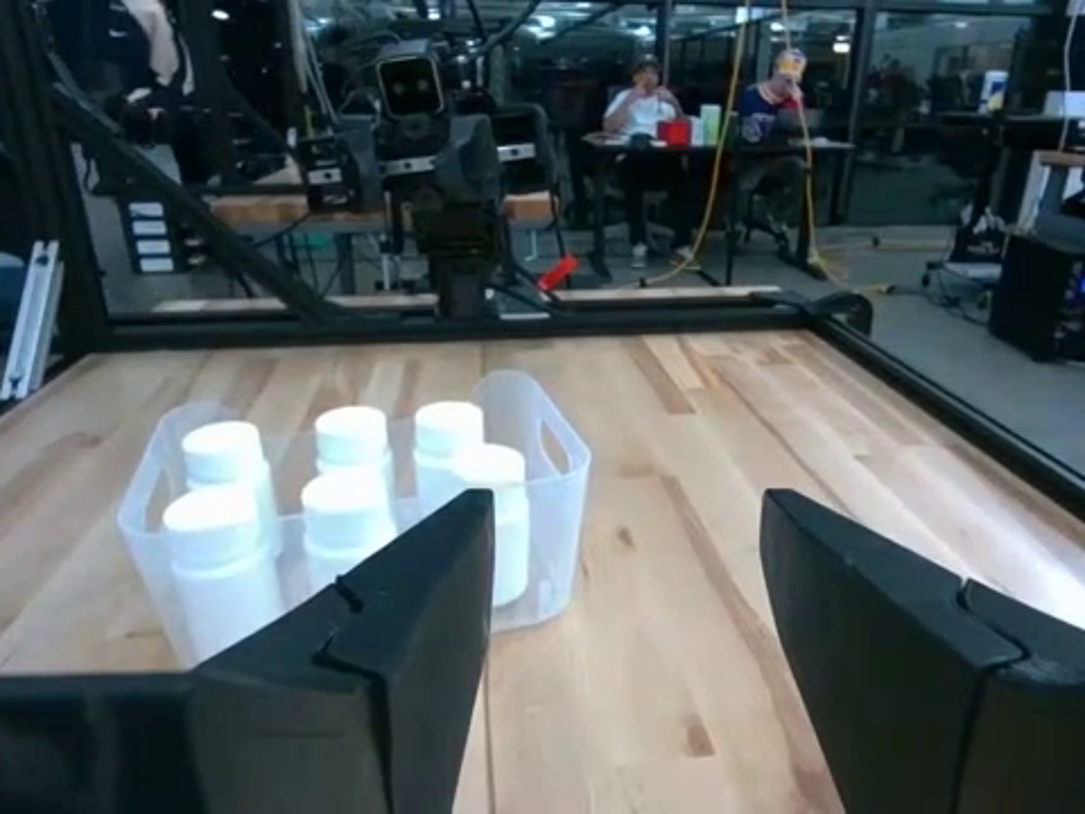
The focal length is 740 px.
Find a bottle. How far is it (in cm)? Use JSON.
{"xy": [224, 566], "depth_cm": 28.2}
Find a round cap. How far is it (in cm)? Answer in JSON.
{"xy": [220, 444], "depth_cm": 29.3}
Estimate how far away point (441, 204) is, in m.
0.56
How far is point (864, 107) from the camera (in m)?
4.31
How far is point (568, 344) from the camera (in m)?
0.75
